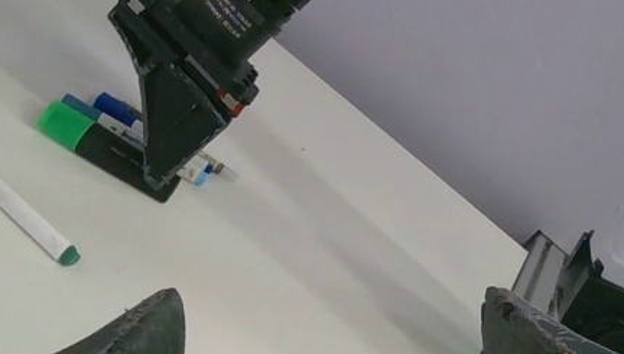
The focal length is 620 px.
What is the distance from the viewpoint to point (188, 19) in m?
0.39

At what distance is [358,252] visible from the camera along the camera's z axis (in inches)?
21.25

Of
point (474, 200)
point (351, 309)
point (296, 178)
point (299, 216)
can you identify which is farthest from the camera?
point (474, 200)

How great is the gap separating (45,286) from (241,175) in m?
0.21

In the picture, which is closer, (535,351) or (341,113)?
(535,351)

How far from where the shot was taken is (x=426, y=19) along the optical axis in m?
0.75

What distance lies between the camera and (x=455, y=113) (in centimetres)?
76.7

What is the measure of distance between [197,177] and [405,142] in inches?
15.01

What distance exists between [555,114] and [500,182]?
0.345 feet

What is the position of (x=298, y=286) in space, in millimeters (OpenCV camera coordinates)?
(-10, 83, 465)

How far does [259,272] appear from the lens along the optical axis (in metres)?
0.46

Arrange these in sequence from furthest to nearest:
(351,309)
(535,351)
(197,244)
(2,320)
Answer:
1. (351,309)
2. (197,244)
3. (2,320)
4. (535,351)

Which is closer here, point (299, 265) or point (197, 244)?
point (197, 244)

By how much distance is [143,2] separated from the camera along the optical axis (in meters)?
0.40

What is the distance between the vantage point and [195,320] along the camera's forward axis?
15.41 inches

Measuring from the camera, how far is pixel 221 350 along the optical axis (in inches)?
15.07

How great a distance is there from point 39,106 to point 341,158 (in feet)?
0.96

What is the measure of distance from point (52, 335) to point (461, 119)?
1.843ft

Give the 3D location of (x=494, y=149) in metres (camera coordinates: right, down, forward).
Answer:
(0.225, -0.033, 0.757)

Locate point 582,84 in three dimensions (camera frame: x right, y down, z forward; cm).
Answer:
(30.4, -10.3, 69.2)

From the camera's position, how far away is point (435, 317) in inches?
20.61

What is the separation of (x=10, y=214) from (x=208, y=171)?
0.16m

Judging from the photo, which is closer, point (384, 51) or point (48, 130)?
point (48, 130)
